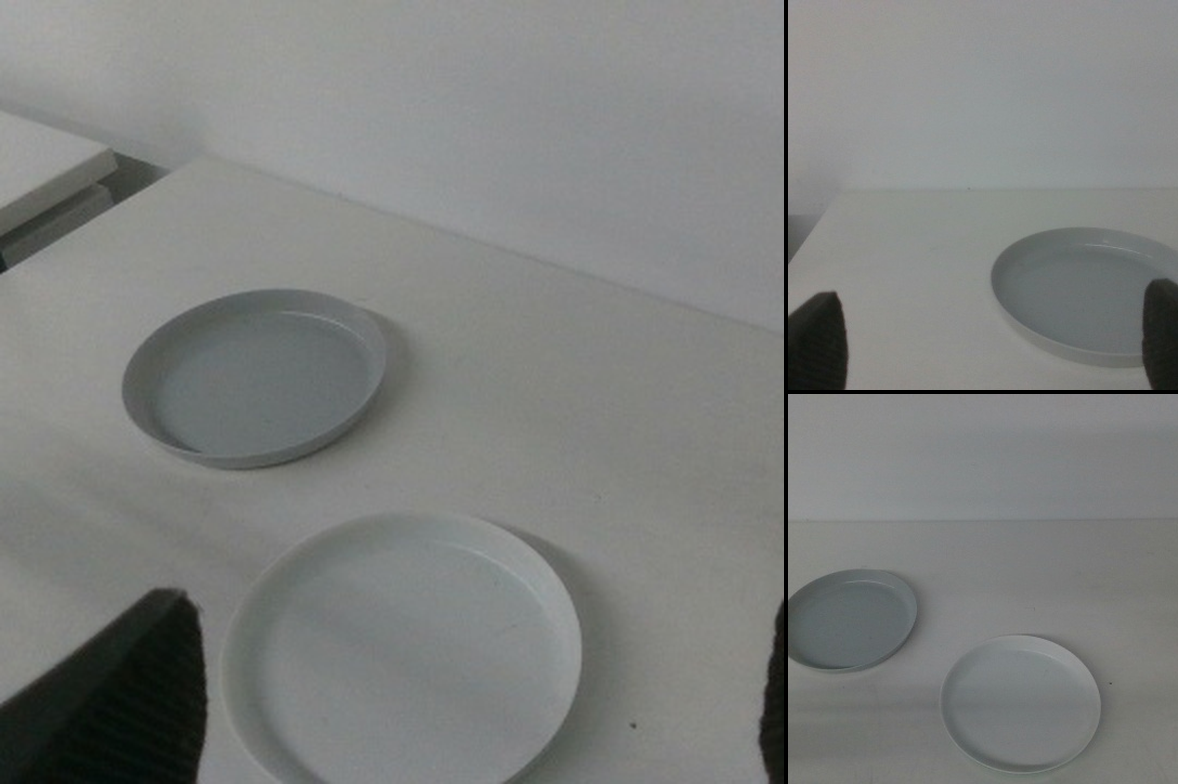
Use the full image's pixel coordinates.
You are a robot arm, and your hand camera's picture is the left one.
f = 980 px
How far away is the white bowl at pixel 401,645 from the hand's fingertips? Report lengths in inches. 16.4
